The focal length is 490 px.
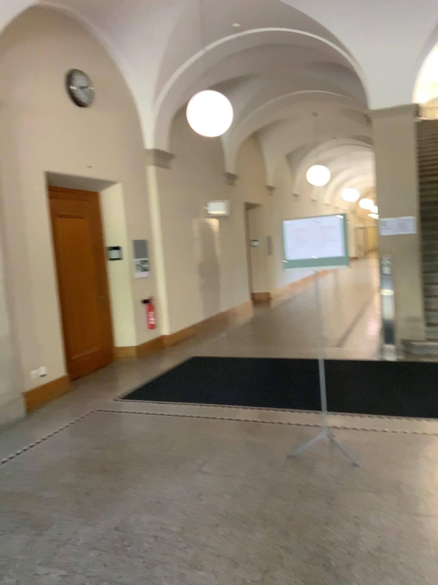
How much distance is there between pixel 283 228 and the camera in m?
3.67

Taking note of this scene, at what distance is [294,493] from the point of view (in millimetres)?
3141

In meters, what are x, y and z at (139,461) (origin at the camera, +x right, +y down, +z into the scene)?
(-0.61, 1.35, 3.77)

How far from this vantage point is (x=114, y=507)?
313cm

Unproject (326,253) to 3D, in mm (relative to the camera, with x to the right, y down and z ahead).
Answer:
(800, -239, 3613)

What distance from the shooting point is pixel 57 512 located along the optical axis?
3131mm

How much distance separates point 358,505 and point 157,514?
4.03 ft

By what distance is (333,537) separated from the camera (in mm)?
2674

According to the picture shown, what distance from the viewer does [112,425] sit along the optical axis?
4.57 meters

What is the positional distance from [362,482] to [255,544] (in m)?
0.94

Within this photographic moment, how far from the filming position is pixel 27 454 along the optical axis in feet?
13.3

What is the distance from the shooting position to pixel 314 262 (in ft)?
12.1

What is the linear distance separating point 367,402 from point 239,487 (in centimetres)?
191

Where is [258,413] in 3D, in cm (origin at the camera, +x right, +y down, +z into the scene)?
(38, 120, 462)

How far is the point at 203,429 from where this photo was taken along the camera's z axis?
14.2 ft
